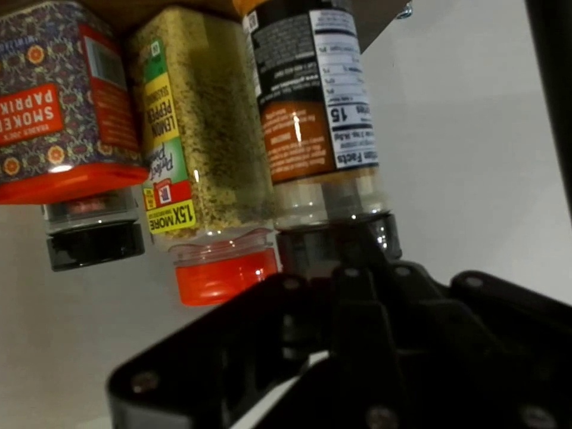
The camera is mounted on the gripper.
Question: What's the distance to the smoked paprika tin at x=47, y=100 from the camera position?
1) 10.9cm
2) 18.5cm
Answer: 2

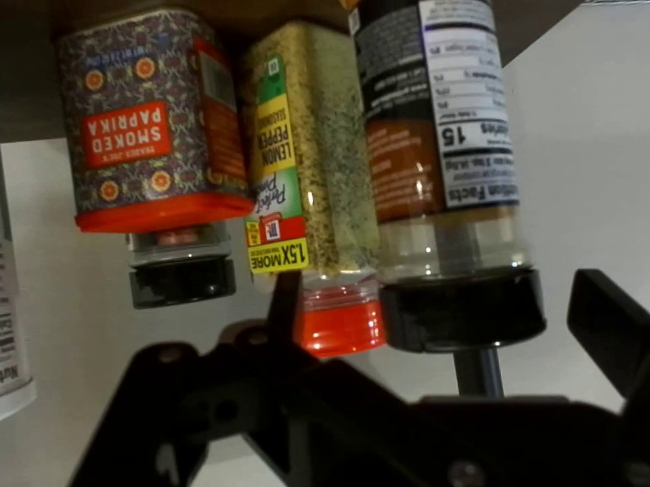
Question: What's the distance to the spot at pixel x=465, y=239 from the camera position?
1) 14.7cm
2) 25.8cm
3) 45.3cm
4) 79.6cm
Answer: 1

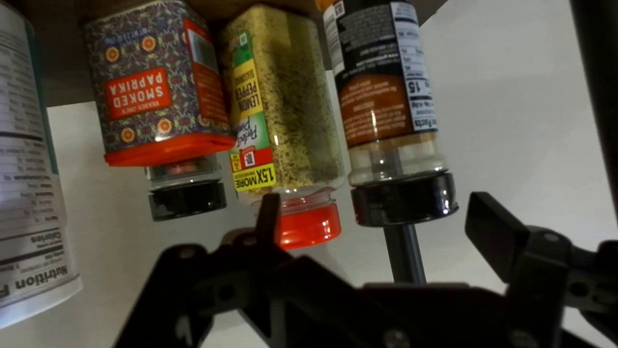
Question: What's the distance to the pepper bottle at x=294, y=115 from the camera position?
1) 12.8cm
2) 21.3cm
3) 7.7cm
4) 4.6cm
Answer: 2

